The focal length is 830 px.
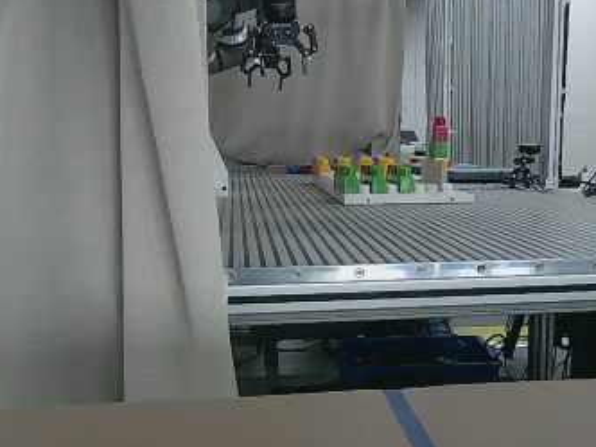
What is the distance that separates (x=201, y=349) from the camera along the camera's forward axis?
3.070 feet

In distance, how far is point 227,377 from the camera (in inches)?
37.09

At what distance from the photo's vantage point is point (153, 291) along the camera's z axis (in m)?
0.95

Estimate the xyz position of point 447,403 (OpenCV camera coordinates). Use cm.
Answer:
(7.9, 9.5, 43.3)

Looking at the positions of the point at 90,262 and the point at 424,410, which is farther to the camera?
the point at 90,262

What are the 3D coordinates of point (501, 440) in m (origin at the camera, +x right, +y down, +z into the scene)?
(0.095, 0.102, 0.380)

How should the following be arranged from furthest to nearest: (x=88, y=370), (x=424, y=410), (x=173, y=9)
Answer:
1. (x=88, y=370)
2. (x=173, y=9)
3. (x=424, y=410)

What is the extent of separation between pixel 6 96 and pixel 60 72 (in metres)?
0.06

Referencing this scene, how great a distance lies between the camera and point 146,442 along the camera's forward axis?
39.2 centimetres

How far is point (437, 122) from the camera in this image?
191.6cm

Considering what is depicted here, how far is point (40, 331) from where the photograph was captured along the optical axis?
951mm

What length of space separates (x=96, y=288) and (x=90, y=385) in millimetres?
113

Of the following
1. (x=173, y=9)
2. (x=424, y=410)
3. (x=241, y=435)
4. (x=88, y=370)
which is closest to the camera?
(x=241, y=435)

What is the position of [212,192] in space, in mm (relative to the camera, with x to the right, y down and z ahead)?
(-93, -33, 942)

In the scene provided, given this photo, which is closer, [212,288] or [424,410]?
[424,410]

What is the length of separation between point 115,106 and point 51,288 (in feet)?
0.70

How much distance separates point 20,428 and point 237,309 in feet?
1.96

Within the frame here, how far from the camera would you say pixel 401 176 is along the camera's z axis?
6.124 ft

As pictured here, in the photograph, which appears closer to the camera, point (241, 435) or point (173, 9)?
point (241, 435)

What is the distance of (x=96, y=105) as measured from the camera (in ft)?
3.20

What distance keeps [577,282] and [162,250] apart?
20.62 inches

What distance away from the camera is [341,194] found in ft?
6.13

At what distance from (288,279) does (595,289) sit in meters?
0.41
